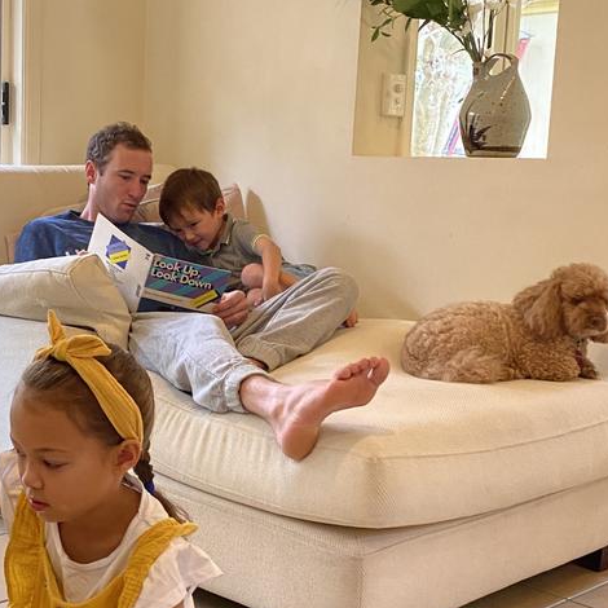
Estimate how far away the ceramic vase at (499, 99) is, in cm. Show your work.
Edges: (496, 52), (496, 158)
Physical size ≈ 28.5 cm
Apparent size = 158 - 52 = 106 px
Focal length ≈ 1070 px
Distance = focal length * physical size / apparent size = 1070 * 28.5 / 106 = 287.7 cm
